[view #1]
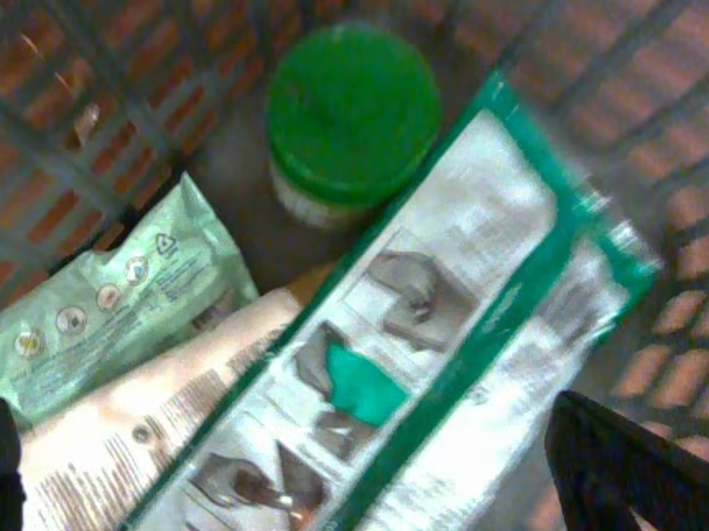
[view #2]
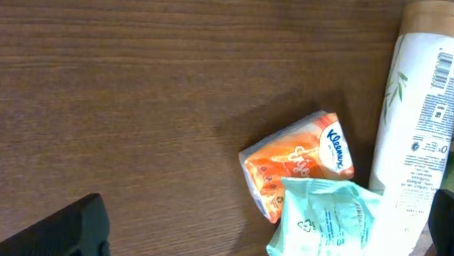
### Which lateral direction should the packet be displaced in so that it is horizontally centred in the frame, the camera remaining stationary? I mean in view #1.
right

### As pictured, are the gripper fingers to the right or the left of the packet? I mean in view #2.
left

